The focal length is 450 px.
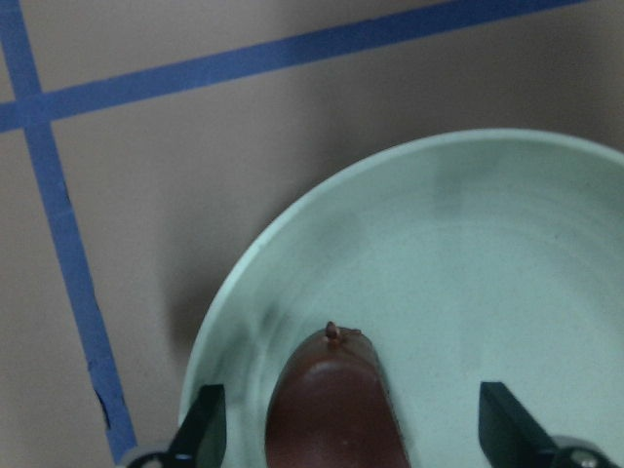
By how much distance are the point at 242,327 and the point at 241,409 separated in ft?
0.10

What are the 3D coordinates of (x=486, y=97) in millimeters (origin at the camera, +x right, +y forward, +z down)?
(61, 161, -48)

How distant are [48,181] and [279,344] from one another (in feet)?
0.33

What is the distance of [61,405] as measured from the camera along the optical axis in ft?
0.55

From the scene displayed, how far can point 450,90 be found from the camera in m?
0.16

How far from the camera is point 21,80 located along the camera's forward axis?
0.516 ft

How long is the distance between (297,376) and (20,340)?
0.11 meters

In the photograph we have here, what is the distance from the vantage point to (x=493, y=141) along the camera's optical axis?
13.7 centimetres

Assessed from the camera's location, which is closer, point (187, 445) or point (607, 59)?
point (187, 445)

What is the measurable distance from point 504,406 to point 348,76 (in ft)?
0.38

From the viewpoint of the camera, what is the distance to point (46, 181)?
161 millimetres

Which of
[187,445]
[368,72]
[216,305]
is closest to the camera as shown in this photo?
[187,445]

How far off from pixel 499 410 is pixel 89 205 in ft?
0.50

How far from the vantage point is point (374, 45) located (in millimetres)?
158

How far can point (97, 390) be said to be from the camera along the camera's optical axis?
168 mm

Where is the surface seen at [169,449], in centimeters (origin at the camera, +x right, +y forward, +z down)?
(-3.7, 11.2, 5.4)

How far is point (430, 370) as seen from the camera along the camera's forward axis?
0.17 m

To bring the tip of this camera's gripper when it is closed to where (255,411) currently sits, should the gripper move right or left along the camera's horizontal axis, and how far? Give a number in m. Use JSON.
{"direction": "left", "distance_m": 0.033}

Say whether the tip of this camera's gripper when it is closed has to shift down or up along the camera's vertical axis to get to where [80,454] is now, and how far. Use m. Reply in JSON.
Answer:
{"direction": "down", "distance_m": 0.026}

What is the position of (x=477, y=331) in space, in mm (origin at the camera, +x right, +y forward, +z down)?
(59, 165, 36)

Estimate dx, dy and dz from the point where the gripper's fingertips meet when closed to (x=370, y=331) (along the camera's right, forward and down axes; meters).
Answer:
(0.008, 0.003, -0.023)

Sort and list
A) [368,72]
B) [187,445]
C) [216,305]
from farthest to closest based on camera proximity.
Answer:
[368,72]
[216,305]
[187,445]

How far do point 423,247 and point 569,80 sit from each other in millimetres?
79

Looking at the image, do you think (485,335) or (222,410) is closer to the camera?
(222,410)

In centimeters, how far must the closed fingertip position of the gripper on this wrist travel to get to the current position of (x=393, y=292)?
4.1

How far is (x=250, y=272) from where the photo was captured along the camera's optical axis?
0.461 feet
